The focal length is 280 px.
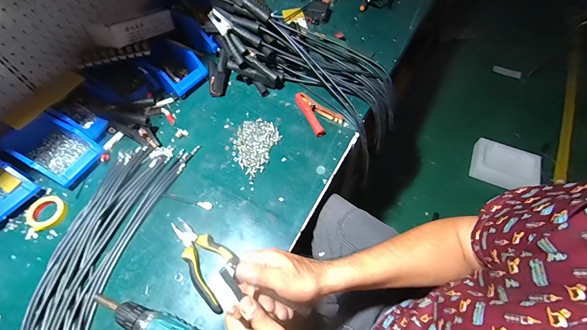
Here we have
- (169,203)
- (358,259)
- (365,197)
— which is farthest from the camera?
(365,197)

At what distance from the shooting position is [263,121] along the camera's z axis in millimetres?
729

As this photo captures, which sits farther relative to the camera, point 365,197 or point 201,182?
point 365,197

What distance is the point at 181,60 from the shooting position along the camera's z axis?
2.773 ft

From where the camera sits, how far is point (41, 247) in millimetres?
576

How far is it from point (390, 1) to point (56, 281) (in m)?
1.24

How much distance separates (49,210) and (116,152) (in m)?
0.18

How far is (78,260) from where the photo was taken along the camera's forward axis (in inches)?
21.66

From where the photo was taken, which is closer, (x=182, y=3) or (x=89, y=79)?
(x=89, y=79)

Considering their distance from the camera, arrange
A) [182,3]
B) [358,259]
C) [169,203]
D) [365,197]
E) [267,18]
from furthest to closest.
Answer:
[365,197] → [182,3] → [267,18] → [169,203] → [358,259]

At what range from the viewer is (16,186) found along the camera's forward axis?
599 millimetres

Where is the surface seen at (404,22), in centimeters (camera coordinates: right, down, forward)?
(39.7, -51.1, 100.1)

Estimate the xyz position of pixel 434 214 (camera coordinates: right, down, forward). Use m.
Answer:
(0.695, 0.244, 1.381)

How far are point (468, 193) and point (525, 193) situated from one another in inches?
45.35

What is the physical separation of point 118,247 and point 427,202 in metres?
1.31

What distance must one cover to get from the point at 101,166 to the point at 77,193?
7.7 centimetres

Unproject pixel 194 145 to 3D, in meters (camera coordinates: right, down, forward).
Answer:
(-0.248, -0.050, 0.702)

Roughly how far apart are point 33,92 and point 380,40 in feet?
3.18

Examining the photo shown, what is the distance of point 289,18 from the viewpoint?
0.94 meters

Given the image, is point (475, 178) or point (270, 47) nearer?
point (270, 47)

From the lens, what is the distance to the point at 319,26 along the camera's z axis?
3.107 ft

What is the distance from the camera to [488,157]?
1.50 metres

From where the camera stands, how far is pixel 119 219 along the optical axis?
23.77 inches
